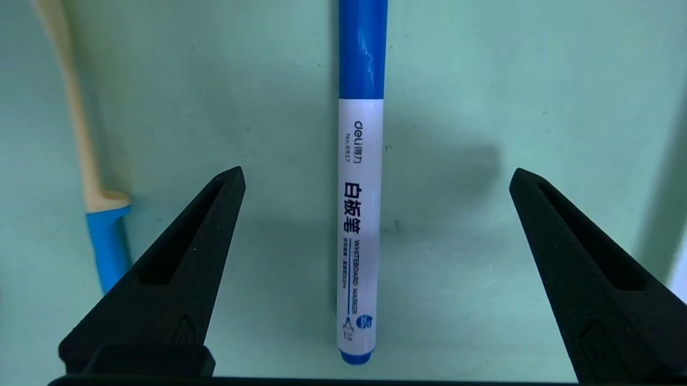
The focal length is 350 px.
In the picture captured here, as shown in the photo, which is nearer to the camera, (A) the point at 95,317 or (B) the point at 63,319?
(A) the point at 95,317

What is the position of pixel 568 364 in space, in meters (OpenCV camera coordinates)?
(0.103, 0.077, 0.161)

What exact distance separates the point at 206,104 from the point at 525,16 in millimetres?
122

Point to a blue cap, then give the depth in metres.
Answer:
[362,53], 0.115 metres

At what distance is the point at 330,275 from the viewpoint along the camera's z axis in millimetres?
151

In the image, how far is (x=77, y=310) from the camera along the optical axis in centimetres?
15.3

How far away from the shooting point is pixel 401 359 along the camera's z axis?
0.527 feet

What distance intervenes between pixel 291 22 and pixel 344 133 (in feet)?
0.149

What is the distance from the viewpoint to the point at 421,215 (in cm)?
14.4

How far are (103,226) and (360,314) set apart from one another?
0.107 metres

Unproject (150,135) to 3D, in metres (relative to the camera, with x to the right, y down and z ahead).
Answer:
(-0.077, -0.024, 0.136)

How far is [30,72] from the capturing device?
130 millimetres

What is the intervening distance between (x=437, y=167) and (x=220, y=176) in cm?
8.1

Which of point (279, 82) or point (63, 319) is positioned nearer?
point (279, 82)

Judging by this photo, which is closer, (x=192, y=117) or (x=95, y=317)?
(x=95, y=317)

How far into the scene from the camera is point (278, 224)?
0.473 ft

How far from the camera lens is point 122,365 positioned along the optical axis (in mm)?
60

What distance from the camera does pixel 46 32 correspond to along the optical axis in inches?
4.85
